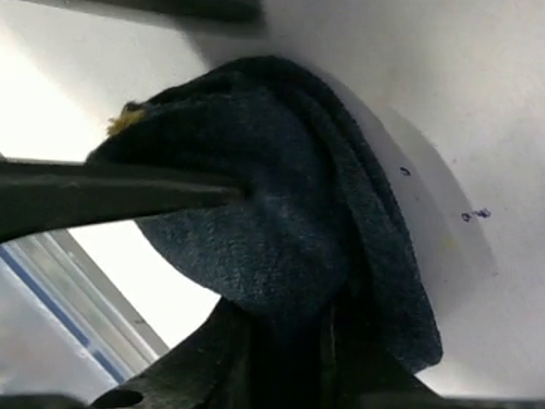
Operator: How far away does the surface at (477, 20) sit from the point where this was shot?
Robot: 0.088 m
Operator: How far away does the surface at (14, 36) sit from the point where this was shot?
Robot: 0.175 m
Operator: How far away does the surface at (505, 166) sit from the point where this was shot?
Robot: 0.101 m
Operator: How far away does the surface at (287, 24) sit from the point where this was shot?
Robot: 0.111 m
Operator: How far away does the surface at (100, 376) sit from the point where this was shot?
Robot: 0.340 m
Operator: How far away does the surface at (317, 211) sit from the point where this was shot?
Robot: 0.111 m
